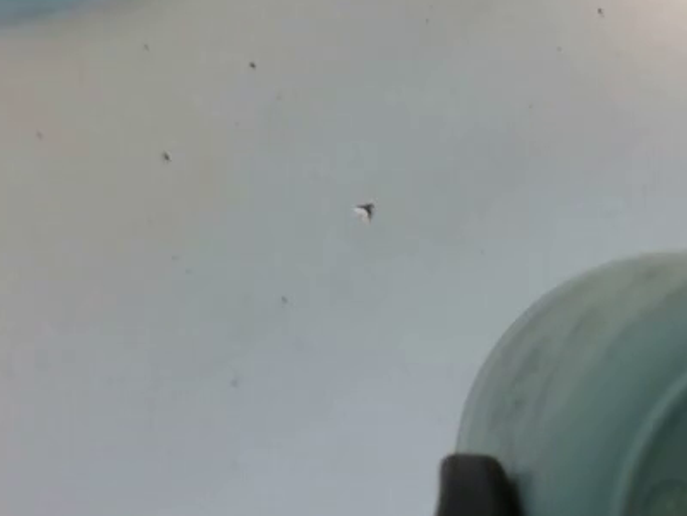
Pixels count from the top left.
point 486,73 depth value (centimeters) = 42
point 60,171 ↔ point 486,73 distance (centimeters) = 17
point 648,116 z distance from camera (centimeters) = 45
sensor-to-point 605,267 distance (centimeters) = 42
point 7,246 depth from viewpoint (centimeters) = 34
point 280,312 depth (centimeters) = 37
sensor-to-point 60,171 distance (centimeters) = 35
